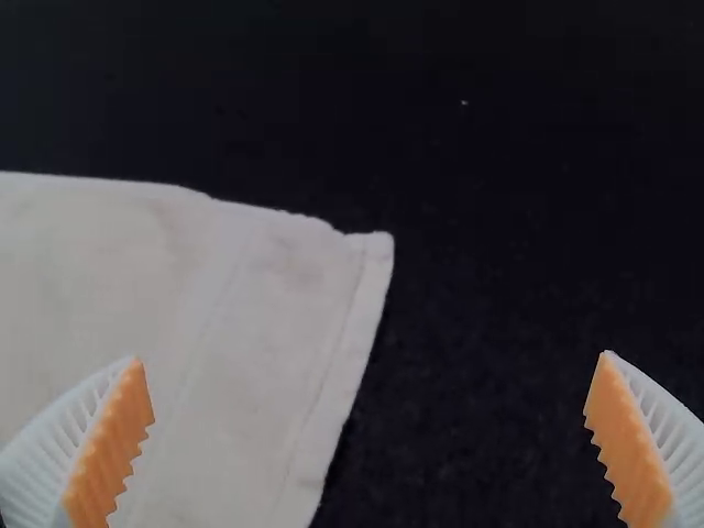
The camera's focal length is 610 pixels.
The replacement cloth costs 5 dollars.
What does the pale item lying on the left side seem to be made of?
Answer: Cloth or fabric
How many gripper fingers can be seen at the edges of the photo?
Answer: Two gripper fingers
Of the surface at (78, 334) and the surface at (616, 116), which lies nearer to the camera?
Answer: The surface at (78, 334).
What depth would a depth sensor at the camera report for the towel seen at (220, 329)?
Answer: 25.4 cm.
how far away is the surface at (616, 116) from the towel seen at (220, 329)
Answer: 26.3 cm.
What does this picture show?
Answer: A white piece of cloth lies on a dark surface, with two white and orange gripper fingers at the lower corners.
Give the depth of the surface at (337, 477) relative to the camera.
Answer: 21.3 cm.
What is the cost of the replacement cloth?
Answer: The replacement cloth costs 5 dollars.
